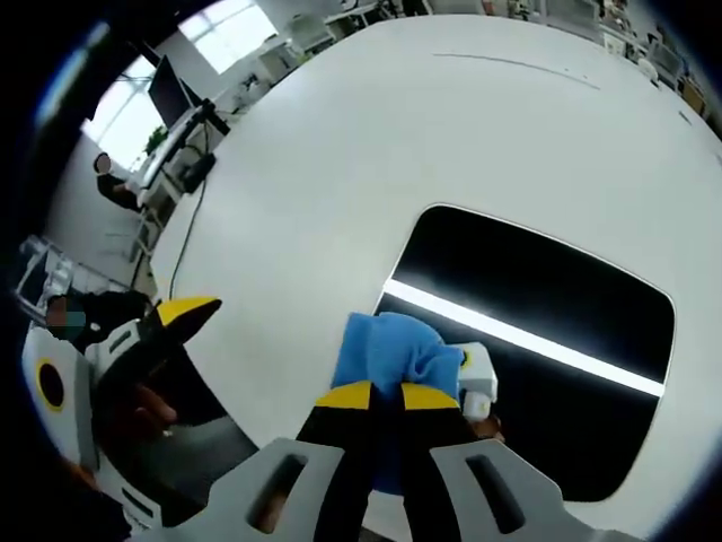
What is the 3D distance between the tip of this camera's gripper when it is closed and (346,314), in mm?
53

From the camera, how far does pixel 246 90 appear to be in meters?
2.928

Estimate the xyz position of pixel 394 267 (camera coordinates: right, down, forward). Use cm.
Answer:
(1.3, -0.5, 15.6)

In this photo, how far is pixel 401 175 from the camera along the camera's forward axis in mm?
189

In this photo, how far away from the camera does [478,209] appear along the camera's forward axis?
0.155 meters

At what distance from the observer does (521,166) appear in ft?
0.506

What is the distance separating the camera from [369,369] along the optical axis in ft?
0.350

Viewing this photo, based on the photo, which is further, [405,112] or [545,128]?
[405,112]

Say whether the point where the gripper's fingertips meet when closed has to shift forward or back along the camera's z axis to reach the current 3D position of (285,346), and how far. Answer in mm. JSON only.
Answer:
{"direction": "forward", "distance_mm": 42}

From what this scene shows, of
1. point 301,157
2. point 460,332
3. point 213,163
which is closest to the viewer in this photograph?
point 460,332

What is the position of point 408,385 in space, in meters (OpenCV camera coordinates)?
(0.016, 0.050, 0.099)

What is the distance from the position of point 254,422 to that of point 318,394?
77 millimetres

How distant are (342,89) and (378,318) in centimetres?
37.6

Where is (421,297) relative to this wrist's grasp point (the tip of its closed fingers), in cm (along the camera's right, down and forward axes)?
(1.8, -4.2, 1.6)

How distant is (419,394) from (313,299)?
0.362ft

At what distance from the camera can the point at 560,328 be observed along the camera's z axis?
4.19 inches

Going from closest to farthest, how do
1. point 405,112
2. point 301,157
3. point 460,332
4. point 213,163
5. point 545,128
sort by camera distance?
point 460,332 < point 545,128 < point 405,112 < point 301,157 < point 213,163

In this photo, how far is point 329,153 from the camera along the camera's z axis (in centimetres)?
23.4

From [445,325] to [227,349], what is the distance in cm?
19.7

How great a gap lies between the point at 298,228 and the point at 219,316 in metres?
0.126

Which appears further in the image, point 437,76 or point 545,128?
point 437,76

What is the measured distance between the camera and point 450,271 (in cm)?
14.2

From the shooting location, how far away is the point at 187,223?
324 millimetres

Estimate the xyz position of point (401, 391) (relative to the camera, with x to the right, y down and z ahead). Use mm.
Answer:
(12, 52, 97)

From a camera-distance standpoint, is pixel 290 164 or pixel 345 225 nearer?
pixel 345 225

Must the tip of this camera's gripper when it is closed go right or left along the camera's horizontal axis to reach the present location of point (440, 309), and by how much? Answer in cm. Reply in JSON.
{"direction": "right", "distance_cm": 2.8}

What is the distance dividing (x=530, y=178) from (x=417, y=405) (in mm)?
180
